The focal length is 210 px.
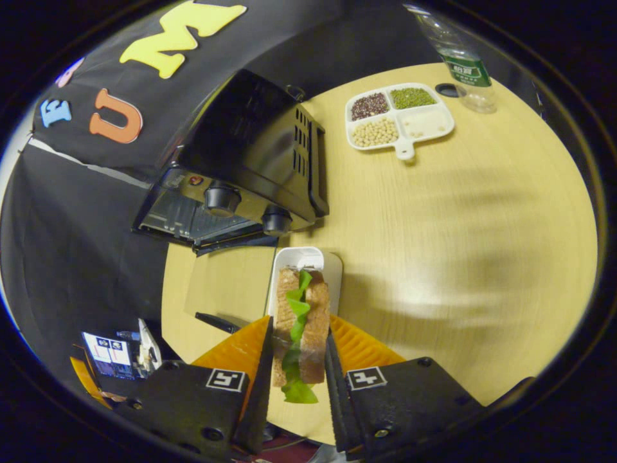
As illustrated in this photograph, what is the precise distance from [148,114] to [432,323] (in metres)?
0.935

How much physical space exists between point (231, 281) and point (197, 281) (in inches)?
6.77

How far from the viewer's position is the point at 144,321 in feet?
3.209

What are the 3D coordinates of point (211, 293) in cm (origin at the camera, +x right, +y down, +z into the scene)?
(-21.1, 15.4, 40.0)

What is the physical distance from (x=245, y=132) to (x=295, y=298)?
7.26 inches

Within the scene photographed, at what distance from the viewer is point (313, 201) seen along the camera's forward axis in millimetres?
257

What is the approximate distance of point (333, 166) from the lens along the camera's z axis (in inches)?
11.80

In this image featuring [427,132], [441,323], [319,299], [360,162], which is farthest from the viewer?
[360,162]

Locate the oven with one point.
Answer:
[248, 167]

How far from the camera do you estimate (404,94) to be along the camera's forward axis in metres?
0.245

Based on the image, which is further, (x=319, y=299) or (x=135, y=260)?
(x=135, y=260)

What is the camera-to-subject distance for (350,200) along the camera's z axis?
26.5 cm

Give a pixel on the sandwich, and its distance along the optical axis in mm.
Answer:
(301, 325), 112 mm

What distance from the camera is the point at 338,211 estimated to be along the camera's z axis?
0.889 feet

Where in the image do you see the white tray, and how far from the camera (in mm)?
(303, 258), 241 mm

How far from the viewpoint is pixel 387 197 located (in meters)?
0.234

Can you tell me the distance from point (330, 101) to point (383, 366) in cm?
48.9

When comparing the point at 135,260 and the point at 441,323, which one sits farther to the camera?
the point at 135,260

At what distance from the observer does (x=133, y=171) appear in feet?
2.486

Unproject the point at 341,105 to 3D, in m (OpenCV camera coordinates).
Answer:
(0.070, -0.286, 0.341)
